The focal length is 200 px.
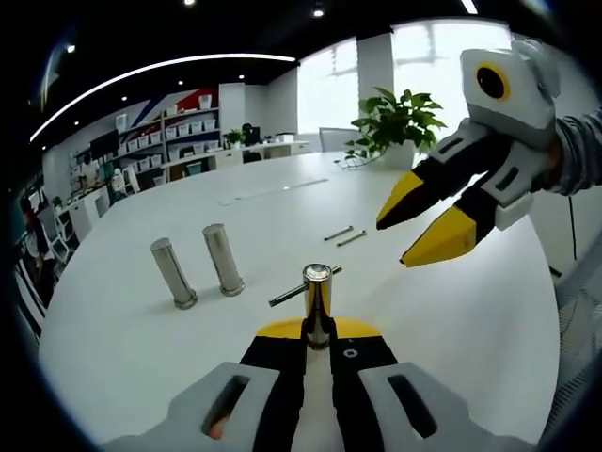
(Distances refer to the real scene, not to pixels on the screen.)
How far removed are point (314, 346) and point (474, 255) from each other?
0.242 metres

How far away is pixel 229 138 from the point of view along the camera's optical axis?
279.2 cm

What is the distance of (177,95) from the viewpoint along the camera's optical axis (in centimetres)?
326.6

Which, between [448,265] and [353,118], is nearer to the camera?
[448,265]

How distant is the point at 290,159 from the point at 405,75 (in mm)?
2344

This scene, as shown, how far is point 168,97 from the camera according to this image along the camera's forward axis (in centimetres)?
314.5

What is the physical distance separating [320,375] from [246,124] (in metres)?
4.077

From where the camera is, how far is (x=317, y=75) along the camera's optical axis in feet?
10.490

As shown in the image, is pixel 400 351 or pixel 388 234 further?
pixel 388 234

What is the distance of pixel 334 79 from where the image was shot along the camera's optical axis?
9.540ft

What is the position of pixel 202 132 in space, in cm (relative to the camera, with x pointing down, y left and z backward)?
(-238.8, 269.8, -386.4)

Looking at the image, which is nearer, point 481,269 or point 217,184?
point 481,269

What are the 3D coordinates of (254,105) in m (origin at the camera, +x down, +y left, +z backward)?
(-3.534, 1.680, -4.671)

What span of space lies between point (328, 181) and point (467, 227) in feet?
1.582

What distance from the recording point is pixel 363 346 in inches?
2.85

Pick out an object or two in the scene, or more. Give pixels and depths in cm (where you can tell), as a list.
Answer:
- metal pin [317,299]: 9.3 cm
- cotter pin [299,287]

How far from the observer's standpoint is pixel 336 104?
3099mm

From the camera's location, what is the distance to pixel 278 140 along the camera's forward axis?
11.561ft
